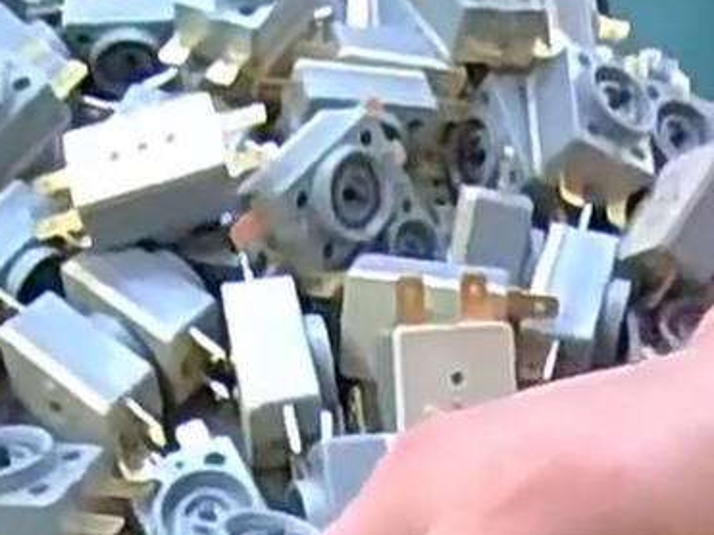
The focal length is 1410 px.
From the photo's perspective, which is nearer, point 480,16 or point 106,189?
point 106,189

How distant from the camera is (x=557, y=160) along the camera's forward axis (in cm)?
37.0

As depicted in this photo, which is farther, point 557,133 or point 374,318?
point 557,133

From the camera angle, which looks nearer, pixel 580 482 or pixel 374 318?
pixel 580 482

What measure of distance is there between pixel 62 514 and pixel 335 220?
0.100m

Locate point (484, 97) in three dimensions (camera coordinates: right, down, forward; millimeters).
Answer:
(35, -47, 396)

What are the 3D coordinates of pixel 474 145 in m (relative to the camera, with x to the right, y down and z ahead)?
(0.032, -0.034, 0.397)

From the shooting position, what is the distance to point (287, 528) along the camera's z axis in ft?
0.923

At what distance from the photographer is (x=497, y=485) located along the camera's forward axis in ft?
0.660

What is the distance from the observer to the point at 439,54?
0.390 m

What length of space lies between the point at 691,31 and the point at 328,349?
0.270 meters

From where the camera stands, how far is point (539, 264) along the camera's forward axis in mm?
350

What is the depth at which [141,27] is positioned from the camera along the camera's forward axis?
1.282 ft

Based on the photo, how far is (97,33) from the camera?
39.1 centimetres

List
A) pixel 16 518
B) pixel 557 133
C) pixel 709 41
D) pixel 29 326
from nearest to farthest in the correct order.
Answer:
pixel 16 518, pixel 29 326, pixel 557 133, pixel 709 41

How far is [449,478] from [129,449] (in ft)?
0.436

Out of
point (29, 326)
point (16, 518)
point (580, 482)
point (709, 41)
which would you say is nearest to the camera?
point (580, 482)

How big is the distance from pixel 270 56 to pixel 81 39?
5.8 cm

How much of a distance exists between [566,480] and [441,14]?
217mm

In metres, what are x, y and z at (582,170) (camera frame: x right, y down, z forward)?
(0.058, -0.025, 0.374)

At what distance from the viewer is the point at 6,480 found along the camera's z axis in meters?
0.293

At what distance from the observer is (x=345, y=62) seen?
380mm

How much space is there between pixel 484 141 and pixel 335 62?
0.158 ft
